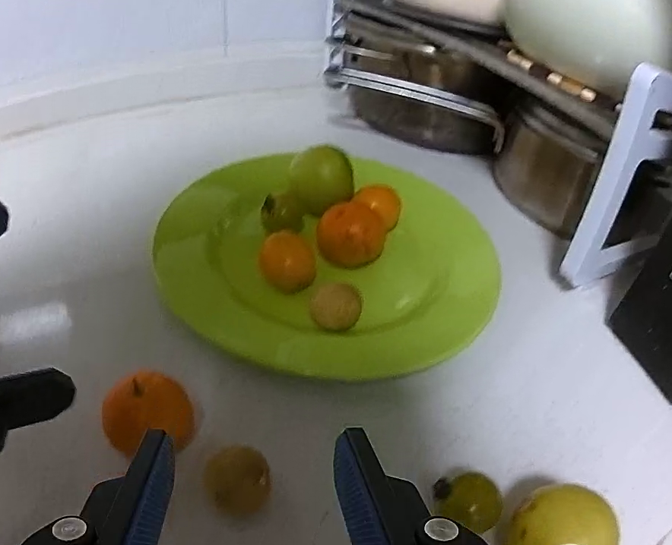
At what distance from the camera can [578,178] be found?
33.6 centimetres

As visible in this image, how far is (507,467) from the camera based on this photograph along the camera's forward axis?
208 mm

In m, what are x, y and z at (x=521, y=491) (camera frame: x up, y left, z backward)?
(-0.103, -0.095, -0.199)

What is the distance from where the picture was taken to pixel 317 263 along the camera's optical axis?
0.975ft

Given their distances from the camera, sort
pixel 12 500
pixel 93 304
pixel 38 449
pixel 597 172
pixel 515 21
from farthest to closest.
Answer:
pixel 597 172
pixel 515 21
pixel 93 304
pixel 38 449
pixel 12 500

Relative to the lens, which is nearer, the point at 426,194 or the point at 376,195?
the point at 376,195

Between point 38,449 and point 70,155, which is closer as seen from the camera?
point 38,449

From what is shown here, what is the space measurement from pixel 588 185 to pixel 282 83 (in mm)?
382

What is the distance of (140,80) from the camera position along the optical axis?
0.472 meters

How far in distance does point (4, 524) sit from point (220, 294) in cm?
16.8

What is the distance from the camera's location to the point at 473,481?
0.580ft

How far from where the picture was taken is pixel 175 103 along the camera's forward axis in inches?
19.89

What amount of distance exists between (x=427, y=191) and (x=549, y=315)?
0.130 meters

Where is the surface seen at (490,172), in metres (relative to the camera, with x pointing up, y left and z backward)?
(0.101, -0.157, -0.447)

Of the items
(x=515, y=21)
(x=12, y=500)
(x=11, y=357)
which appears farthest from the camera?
(x=515, y=21)

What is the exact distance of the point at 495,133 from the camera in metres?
0.410

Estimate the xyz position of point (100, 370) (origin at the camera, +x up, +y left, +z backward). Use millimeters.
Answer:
(-51, 123, -220)

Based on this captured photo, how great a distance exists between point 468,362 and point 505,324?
0.154 ft

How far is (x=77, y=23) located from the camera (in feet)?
1.338

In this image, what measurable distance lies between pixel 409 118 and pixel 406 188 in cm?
12.4

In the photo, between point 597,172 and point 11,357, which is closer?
point 11,357

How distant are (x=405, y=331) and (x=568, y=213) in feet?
0.679

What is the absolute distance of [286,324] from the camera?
0.823 ft
